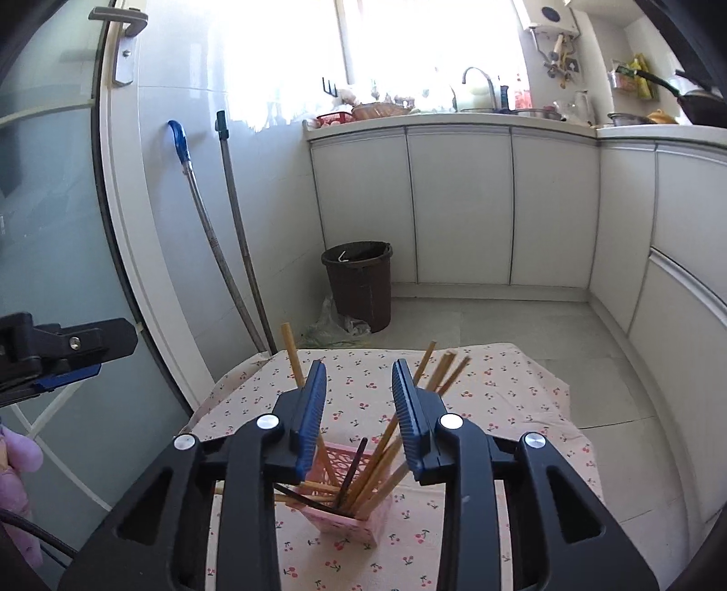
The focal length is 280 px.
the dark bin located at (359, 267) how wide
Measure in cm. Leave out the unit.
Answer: 21.5
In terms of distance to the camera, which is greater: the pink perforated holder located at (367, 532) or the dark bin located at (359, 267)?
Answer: dark bin
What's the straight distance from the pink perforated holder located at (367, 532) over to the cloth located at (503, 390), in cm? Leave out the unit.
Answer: 29.9
